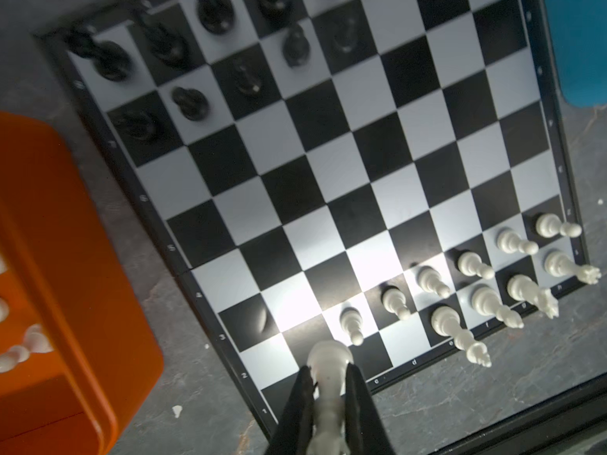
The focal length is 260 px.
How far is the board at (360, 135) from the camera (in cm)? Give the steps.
Physical size ≈ 27.6 cm
Opposite edges: (152, 237), (546, 45)
Apparent size = √((546 − 152)² + (237 − 45)²) = 438 px
Distance = focal length × physical size ÷ apparent size = 260 × 27.6 ÷ 438 = 16.4 cm
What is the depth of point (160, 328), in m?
0.189
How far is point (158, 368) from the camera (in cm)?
18.4
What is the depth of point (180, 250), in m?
0.165
